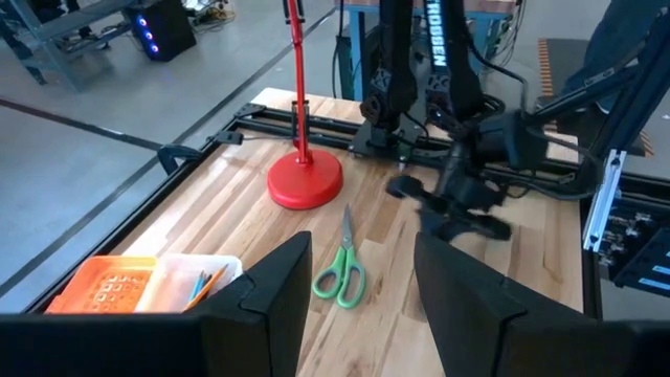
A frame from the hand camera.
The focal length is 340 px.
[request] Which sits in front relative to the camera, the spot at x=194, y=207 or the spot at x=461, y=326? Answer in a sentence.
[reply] The spot at x=461, y=326 is nearer.
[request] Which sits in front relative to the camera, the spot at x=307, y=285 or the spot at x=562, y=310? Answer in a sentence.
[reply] The spot at x=562, y=310 is nearer.
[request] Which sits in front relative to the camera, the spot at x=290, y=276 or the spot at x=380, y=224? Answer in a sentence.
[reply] The spot at x=290, y=276 is nearer.
